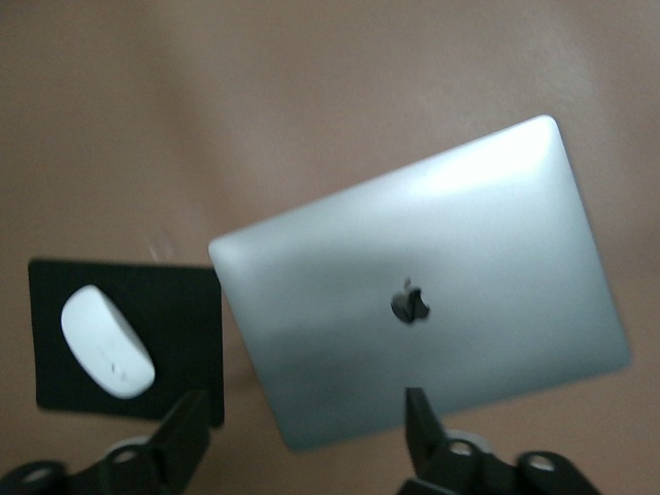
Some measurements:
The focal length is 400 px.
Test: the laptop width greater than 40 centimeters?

nope

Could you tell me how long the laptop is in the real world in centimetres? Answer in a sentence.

Measured end to end, the laptop is approximately 30.2 centimeters.

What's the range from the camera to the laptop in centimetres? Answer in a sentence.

The laptop has a depth from the camera of 32.9 centimeters.

